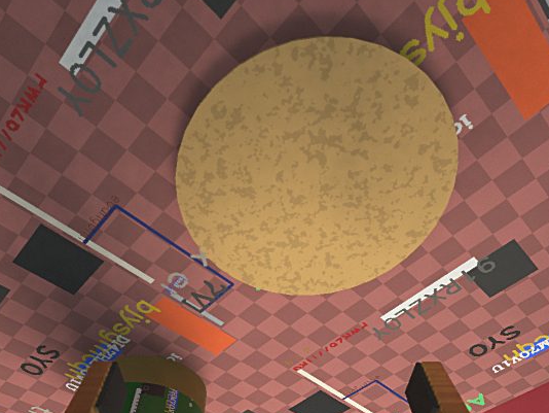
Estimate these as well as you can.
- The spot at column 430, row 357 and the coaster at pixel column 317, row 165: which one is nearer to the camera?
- The coaster at pixel column 317, row 165.
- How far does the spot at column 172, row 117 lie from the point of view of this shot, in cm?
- Approximately 11.8 centimeters.
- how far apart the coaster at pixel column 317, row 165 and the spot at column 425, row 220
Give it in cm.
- Approximately 5.1 centimeters.
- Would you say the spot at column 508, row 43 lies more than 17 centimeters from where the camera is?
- No.
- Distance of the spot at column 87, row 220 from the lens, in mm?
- Approximately 135 millimeters.
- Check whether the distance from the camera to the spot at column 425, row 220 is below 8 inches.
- Yes.
